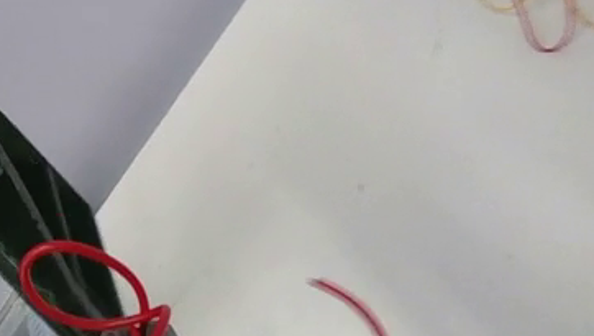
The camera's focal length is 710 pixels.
What's the depth of the spot at (x=525, y=72) in this frame?
~52 cm
Find the depth of the spot at (x=166, y=251).
~70 cm
Determine whether the spot at (x=84, y=110) is positioned at a distance of less than 40 cm from the camera. Reply YES or NO.
NO
